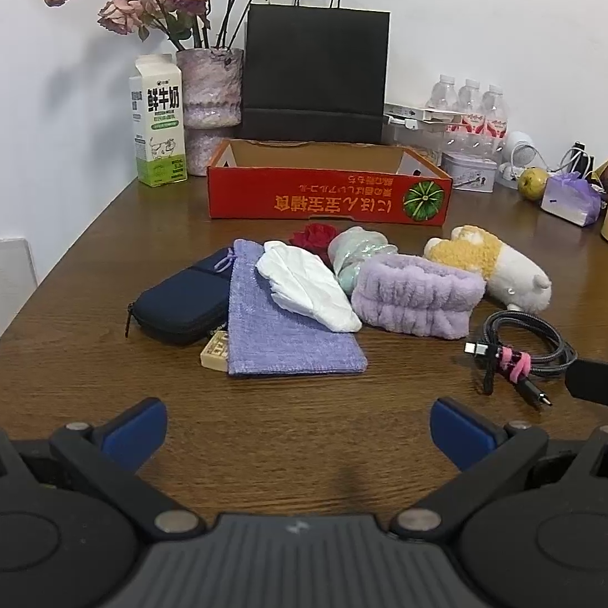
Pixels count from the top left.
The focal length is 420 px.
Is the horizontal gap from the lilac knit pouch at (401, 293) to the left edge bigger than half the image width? Yes.
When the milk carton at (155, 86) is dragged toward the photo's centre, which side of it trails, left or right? Left.
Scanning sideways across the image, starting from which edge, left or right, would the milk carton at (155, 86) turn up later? Right.
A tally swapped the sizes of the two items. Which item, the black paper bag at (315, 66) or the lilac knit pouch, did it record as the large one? The lilac knit pouch.
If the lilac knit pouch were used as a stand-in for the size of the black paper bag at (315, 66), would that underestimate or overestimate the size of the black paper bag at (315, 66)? Underestimate.
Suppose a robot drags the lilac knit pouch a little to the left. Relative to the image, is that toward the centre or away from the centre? Toward the centre.
